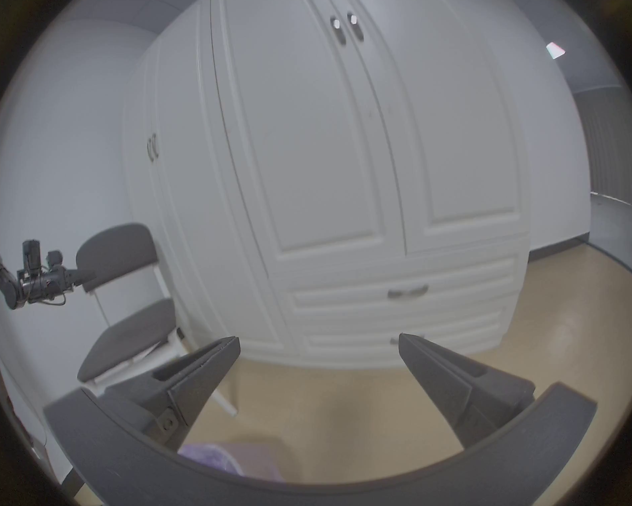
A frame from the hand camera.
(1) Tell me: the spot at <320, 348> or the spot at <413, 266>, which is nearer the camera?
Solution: the spot at <413, 266>
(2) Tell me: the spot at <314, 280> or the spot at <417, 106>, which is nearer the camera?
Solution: the spot at <417, 106>
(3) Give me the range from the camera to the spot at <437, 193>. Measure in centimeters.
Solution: 33.4cm
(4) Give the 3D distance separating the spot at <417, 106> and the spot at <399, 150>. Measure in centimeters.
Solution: 11.8cm
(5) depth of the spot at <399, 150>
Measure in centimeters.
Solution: 32.5cm
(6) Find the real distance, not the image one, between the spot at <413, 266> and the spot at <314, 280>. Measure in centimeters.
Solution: 26.7cm
